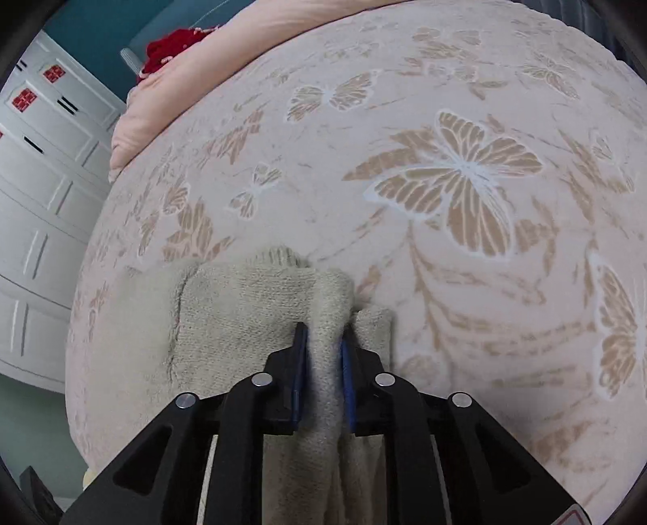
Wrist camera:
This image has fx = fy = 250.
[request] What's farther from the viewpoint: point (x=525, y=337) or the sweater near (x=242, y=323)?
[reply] The sweater near (x=242, y=323).
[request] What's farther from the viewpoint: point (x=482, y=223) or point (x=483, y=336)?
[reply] Point (x=482, y=223).
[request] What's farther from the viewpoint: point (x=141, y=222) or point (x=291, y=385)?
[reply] Point (x=141, y=222).
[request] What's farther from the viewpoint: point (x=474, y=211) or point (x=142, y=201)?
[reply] Point (x=142, y=201).
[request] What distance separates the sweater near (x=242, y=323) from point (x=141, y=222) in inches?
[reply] 15 inches.
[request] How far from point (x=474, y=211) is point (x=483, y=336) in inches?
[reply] 3 inches.
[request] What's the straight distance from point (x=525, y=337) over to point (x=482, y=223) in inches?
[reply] 3 inches.
